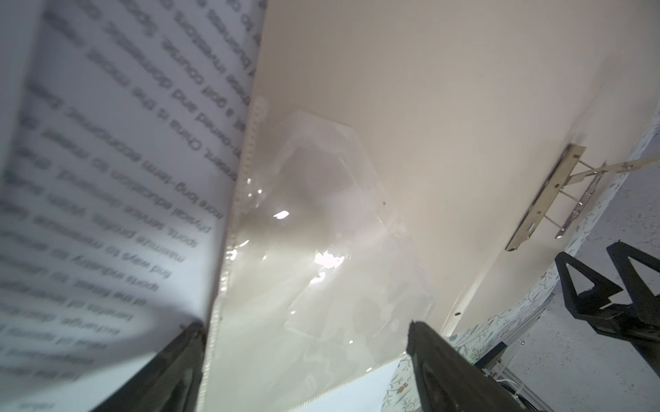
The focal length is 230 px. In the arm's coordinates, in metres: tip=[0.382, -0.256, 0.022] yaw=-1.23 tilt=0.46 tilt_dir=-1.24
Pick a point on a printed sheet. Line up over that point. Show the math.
Printed sheet: at (107, 171)
Going straight down, the gripper lands at: (291, 301)
Error right in the picture ≈ -0.048 m
Error up in the picture ≈ 0.068 m
Picture right, in the arm's axes = (cos(yaw), sin(yaw)) = (cos(-1.23), sin(-1.23)) = (0.334, -0.942)
Picture up, in the arm's axes = (-sin(yaw), cos(yaw)) = (0.942, 0.334)
Move = error right · picture right + error up · picture up = -0.048 · (0.334, -0.942) + 0.068 · (0.942, 0.334) = (0.048, 0.068) m
Target = tip + move = (0.382, -0.256) + (0.048, 0.068) = (0.430, -0.188) m
Distance to move = √(0.048² + 0.068²) = 0.083 m
Already lined up (within 0.02 m)? 0.083 ≥ 0.02, so no
